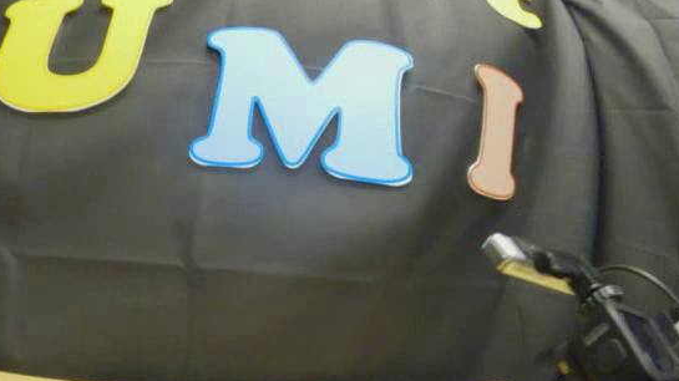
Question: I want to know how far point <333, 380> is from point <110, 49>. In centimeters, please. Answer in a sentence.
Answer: In the real scene, point <333, 380> and point <110, 49> are separated by 87.3 centimeters, point to point.

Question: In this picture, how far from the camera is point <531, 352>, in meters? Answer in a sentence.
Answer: The camera sees point <531, 352> at a depth of 0.925 meters.

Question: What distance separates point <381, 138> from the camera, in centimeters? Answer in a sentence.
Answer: Measured from the camera, point <381, 138> is 79.9 centimeters away.

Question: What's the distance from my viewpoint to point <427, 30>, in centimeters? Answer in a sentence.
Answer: The camera sees point <427, 30> at a depth of 87.9 centimeters.

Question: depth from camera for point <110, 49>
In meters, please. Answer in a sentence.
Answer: The range from the camera to point <110, 49> is 0.635 meters.

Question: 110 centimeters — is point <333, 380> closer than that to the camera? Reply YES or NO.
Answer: YES

